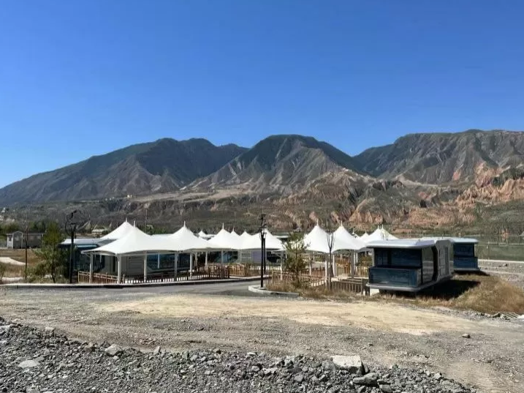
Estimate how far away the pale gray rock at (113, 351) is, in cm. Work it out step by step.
Edge pixels: (104, 350), (122, 350)
Actual size ≈ 38.9 cm
Size in the image = 122 - 104 = 18 px
Focal length ≈ 450 px
Distance = focal length × actual size / size in the image = 450 × 38.9 / 18 = 972.5 cm
